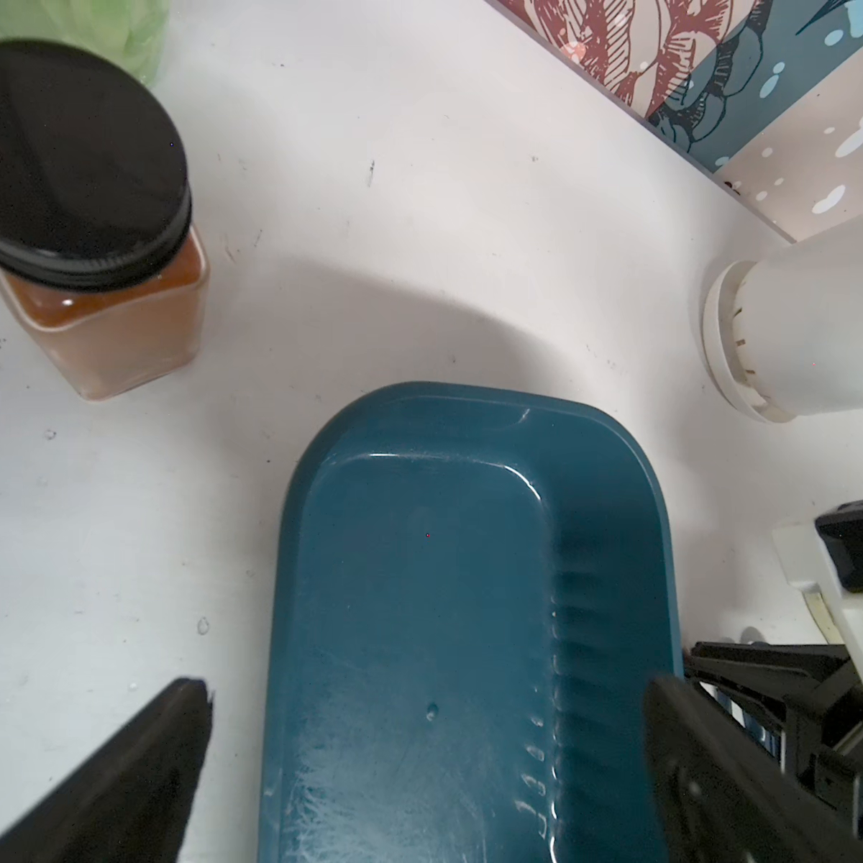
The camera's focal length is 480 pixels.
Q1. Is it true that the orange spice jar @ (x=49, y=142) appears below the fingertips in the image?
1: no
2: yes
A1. 1

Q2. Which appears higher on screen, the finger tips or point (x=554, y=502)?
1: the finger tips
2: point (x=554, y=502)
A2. 2

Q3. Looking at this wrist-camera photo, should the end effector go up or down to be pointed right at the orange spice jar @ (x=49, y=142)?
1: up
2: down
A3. 1

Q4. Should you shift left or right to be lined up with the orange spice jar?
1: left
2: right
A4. 1

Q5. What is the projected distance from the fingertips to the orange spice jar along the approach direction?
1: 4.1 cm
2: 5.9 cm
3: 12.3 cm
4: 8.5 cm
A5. 1

